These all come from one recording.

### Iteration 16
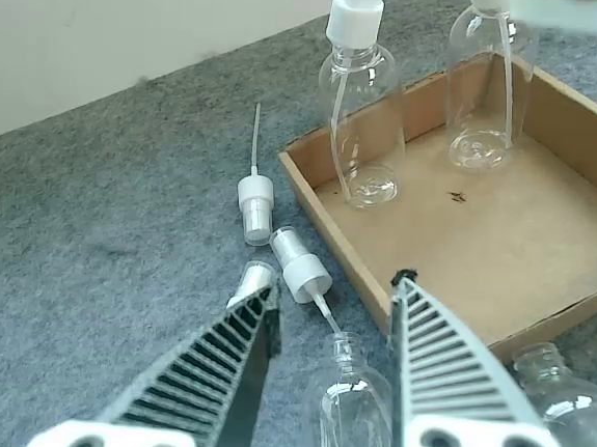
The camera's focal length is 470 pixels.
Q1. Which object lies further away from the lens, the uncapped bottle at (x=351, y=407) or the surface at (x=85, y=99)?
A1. The surface at (x=85, y=99).


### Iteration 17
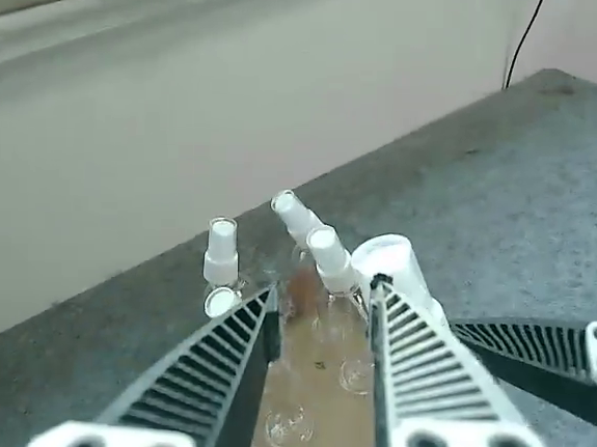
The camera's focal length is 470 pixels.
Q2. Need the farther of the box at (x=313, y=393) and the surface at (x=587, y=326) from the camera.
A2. The box at (x=313, y=393).

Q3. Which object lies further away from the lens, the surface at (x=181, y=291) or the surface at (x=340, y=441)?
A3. The surface at (x=181, y=291).


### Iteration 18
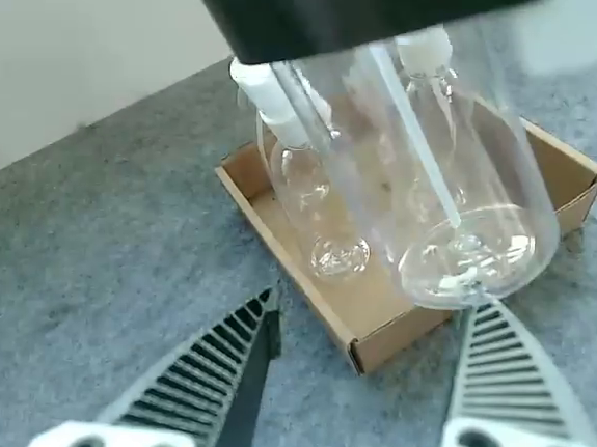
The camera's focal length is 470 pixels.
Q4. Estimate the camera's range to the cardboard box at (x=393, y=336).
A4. Around 21.3 centimetres.

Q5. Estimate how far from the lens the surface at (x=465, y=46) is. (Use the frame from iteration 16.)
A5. Around 23.2 centimetres.

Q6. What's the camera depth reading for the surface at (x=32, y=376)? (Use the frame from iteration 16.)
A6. Around 26.6 centimetres.

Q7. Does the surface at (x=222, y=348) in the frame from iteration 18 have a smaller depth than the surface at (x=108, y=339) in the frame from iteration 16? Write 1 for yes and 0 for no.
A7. 1

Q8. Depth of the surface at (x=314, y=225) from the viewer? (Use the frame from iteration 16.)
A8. Around 28.1 centimetres.

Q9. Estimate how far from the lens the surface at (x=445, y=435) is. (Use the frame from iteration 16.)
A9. Around 8.1 centimetres.

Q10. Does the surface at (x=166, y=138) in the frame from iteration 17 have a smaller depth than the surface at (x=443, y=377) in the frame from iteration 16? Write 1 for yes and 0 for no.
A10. 0

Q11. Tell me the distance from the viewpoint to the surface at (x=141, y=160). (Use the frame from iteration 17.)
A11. Around 46.5 centimetres.

